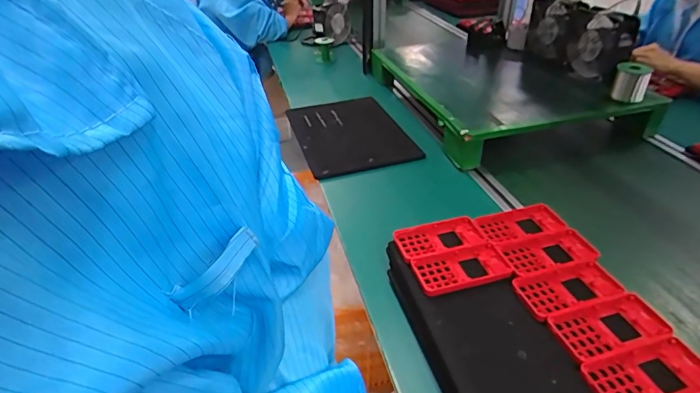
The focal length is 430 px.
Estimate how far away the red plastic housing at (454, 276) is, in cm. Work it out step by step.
Edges: (416, 279), (503, 260)
Actual size ≈ 12.1 cm
Size in the image = sqrt((503 - 416)^2 + (279 - 260)^2) = 89 px
Depth = focal length * actual size / size in the image = 430 * 12.1 / 89 = 58.5 cm
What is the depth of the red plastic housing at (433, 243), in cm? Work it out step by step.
Edges: (397, 248), (476, 227)
Actual size ≈ 12.0 cm
Size in the image = sqrt((476 - 397)^2 + (248 - 227)^2) = 82 px
Depth = focal length * actual size / size in the image = 430 * 12.0 / 82 = 62.9 cm
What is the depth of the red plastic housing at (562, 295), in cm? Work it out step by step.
Edges: (512, 281), (624, 290)
Actual size ≈ 14.3 cm
Size in the image = sqrt((624 - 512)^2 + (290 - 281)^2) = 112 px
Depth = focal length * actual size / size in the image = 430 * 14.3 / 112 = 54.9 cm
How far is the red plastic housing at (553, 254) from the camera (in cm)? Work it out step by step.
Edges: (505, 261), (589, 243)
Actual size ≈ 11.8 cm
Size in the image = sqrt((589 - 505)^2 + (261 - 243)^2) = 86 px
Depth = focal length * actual size / size in the image = 430 * 11.8 / 86 = 59.0 cm
